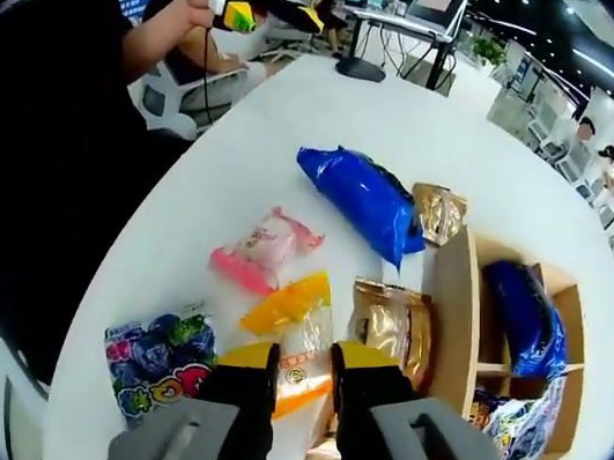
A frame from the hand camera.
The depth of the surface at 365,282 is 7 in.
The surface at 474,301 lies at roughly 5 in from the camera.
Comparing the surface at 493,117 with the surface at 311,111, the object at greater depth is the surface at 493,117.
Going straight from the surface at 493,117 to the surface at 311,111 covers 143 in.
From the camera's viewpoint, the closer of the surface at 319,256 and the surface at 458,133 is the surface at 319,256.
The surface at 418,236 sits 7 in from the camera.
